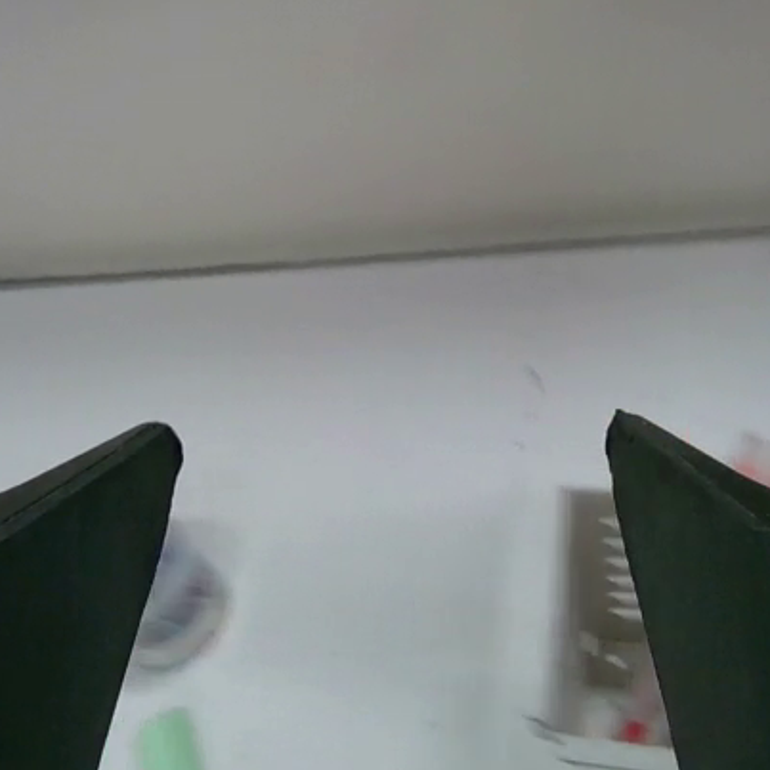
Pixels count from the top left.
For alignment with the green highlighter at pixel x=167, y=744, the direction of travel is left.
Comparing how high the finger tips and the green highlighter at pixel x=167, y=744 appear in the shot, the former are higher.
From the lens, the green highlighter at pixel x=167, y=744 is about 0.341 meters away.
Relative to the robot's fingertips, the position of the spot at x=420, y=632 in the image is lower.
